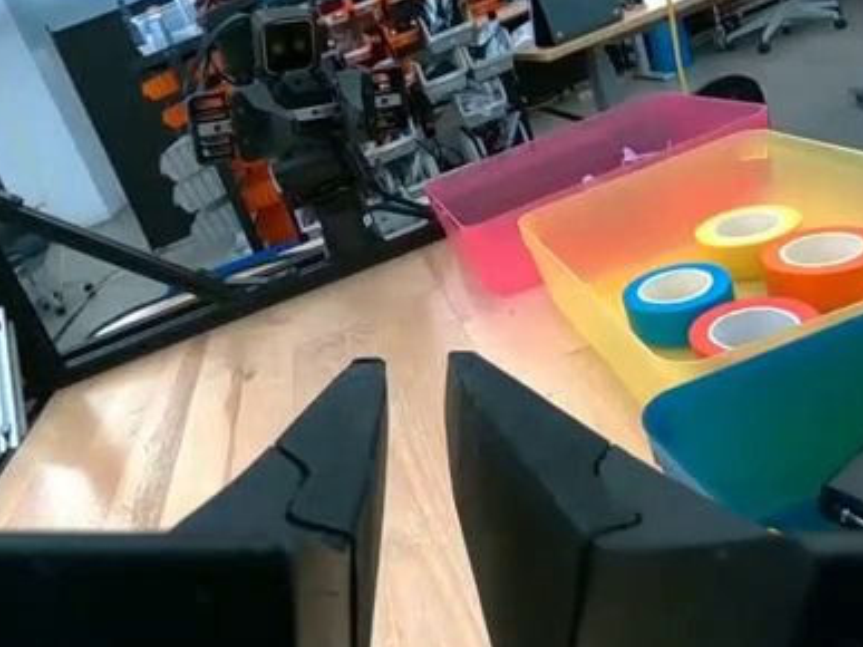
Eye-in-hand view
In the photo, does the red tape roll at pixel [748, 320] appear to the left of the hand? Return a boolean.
false
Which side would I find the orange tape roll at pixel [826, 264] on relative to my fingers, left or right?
right
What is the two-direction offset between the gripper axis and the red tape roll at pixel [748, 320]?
right 0.207m, down 0.109m
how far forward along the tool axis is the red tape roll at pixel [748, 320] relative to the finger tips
~0.253m
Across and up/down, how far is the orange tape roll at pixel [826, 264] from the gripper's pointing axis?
right 0.259m, down 0.086m
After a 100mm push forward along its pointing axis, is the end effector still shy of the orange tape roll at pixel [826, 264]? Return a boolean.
true
